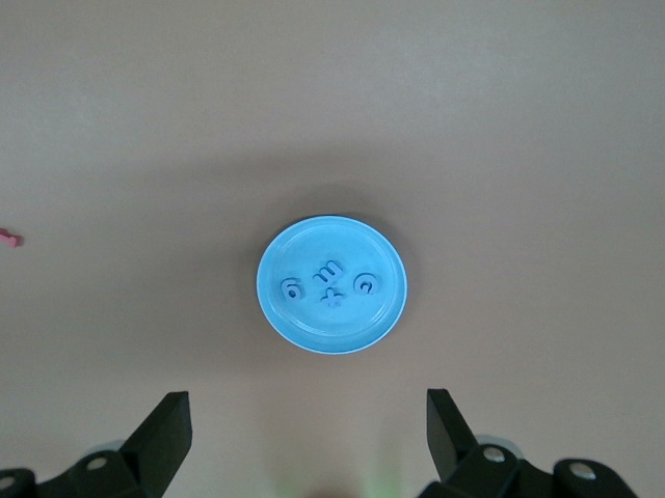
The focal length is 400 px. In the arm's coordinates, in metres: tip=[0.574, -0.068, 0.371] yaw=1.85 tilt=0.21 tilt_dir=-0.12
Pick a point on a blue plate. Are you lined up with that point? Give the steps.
Blue plate: pixel (330, 277)
Spot straight below the gripper: (347, 209)
Offset right in the image ≈ -0.021 m
Offset up in the image ≈ -0.091 m
Image right, in the arm's axes = (cos(yaw), sin(yaw)) = (cos(1.85), sin(1.85)) = (-0.276, 0.961)
Image up, in the arm's axes = (-sin(yaw), cos(yaw)) = (-0.961, -0.276)
Move = offset right × image right + offset up × image up = -0.021 × (-0.276, 0.961) + (-0.091) × (-0.961, -0.276) = (0.093, 0.005) m
Goal = tip + move = (0.574, -0.068) + (0.093, 0.005) = (0.667, -0.063) m
Distance to move = √(0.093² + 0.005²) = 0.093 m
Lined up (within 0.02 m)? 0.093 ≥ 0.02, so no
